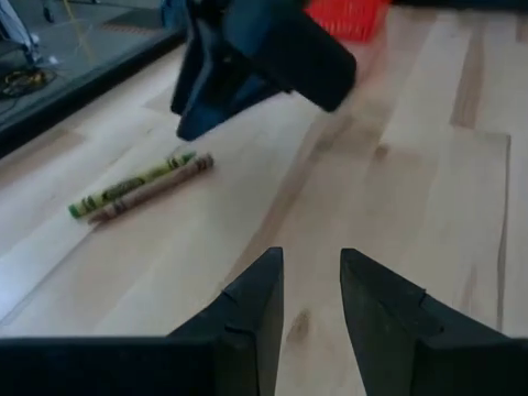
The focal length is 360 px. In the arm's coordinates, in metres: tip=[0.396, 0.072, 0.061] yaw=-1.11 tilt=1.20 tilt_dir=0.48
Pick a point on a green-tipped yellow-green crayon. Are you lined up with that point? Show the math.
Green-tipped yellow-green crayon: at (105, 197)
Spot straight below the gripper: (311, 362)
Error right in the picture: about -0.127 m
Error up in the picture: about 0.106 m
Picture right, in the arm's axes = (cos(yaw), sin(yaw)) = (cos(-1.11), sin(-1.11)) = (0.445, -0.896)
Picture up, in the arm's axes = (-sin(yaw), cos(yaw)) = (0.896, 0.445)
Move = error right * picture right + error up * picture up = -0.127 * (0.445, -0.896) + 0.106 * (0.896, 0.445) = (0.038, 0.161) m
Goal = tip + move = (0.396, 0.072) + (0.038, 0.161) = (0.434, 0.233) m
Distance to move = sqrt(0.038^2 + 0.161^2) = 0.165 m
Lined up (within 0.02 m)? 0.165 >= 0.02, so no
